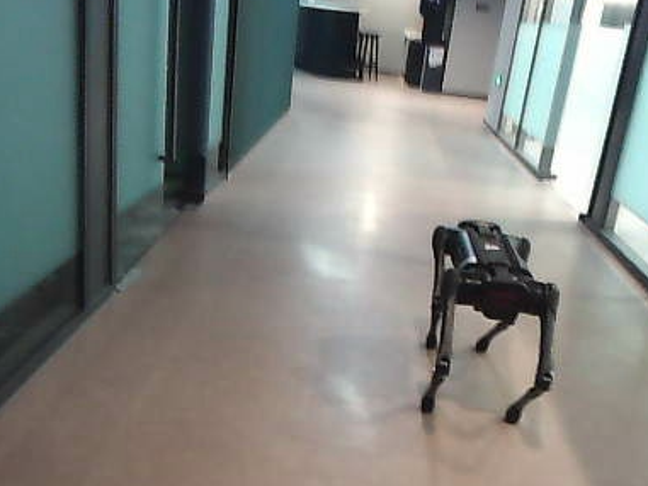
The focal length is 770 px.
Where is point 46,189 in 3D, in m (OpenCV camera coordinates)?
(-0.905, -0.173, 2.559)

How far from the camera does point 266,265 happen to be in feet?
11.65

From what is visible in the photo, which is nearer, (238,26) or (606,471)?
(606,471)

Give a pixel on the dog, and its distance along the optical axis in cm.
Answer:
(488, 305), 230.6 cm

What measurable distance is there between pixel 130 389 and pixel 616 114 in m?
3.09

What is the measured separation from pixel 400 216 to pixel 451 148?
1873mm

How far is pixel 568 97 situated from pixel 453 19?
2.36m

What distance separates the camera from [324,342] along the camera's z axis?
282.5cm

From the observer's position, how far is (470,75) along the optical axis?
7.52 metres

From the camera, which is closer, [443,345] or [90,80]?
[443,345]

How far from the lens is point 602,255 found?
4231 millimetres

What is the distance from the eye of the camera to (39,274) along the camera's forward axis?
256.3 cm

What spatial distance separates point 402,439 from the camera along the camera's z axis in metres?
2.22

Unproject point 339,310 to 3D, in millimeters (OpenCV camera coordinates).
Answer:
(63, 274, 3133)

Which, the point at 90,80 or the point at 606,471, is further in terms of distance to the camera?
the point at 90,80

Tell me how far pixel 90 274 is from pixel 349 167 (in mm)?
2785

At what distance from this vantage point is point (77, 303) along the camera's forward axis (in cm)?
287.4

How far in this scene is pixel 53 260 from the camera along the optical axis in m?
2.65
